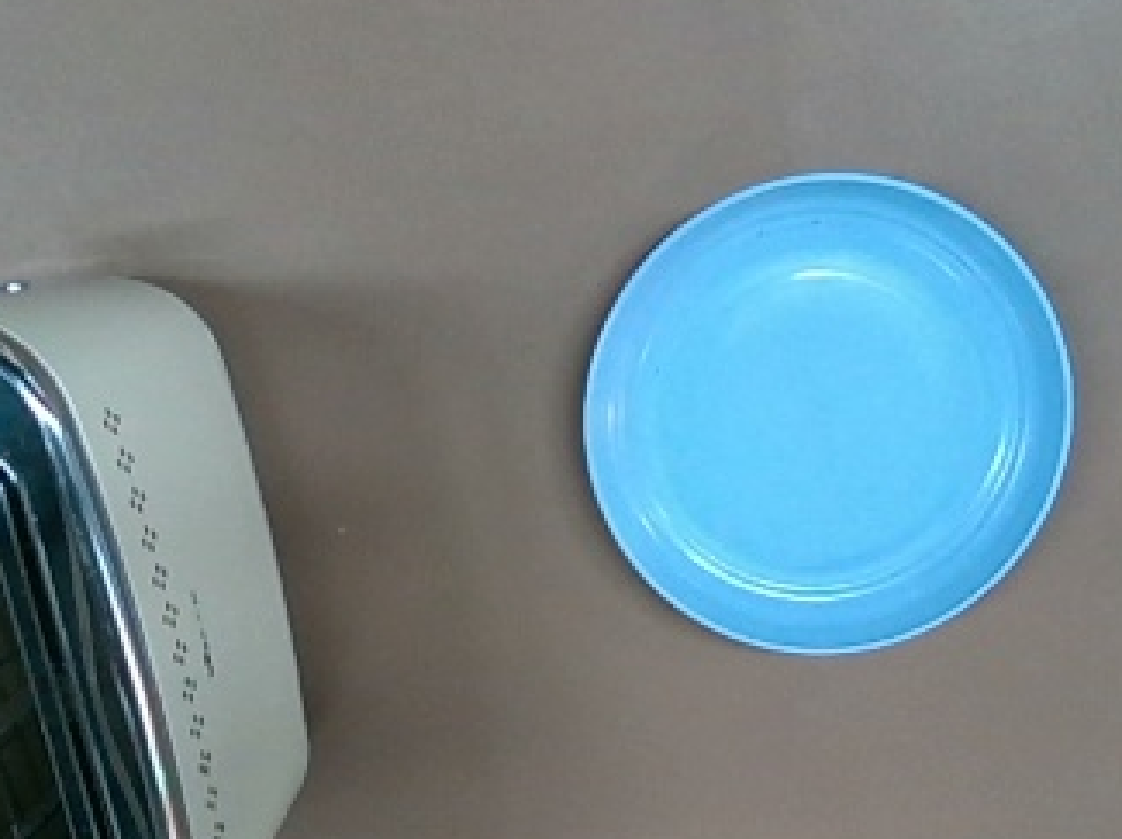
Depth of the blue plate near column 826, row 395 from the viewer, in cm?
55.9
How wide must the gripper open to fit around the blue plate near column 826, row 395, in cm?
19.9
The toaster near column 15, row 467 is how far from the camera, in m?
0.394
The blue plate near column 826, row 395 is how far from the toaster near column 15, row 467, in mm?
319
